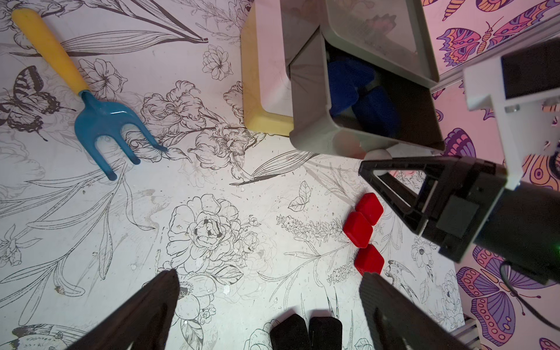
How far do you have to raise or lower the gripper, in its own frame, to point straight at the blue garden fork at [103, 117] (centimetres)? 3.1 cm up
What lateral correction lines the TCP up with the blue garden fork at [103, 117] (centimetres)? 21.8 cm left
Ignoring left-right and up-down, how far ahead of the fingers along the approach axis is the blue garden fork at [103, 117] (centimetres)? 19.8 cm
